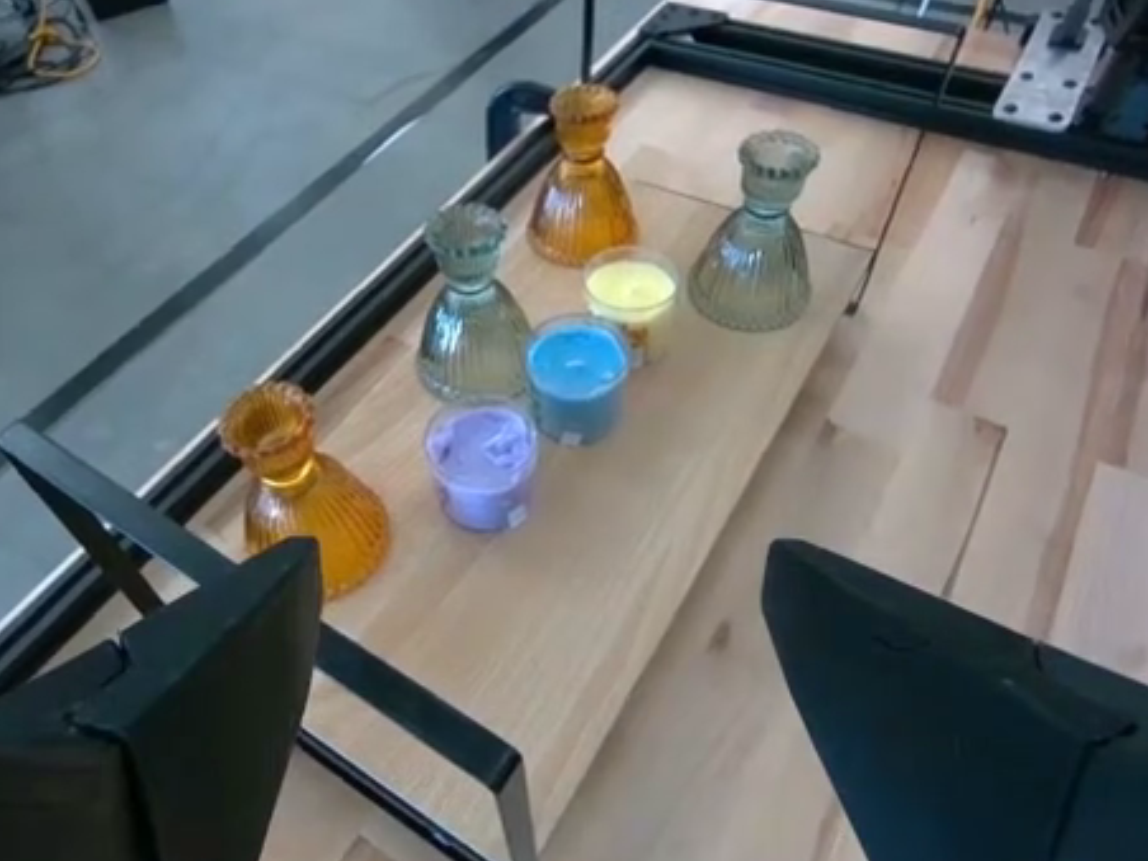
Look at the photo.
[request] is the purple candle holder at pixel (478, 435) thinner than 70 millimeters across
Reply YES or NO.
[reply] YES
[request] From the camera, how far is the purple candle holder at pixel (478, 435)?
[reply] The depth is 380 millimeters.
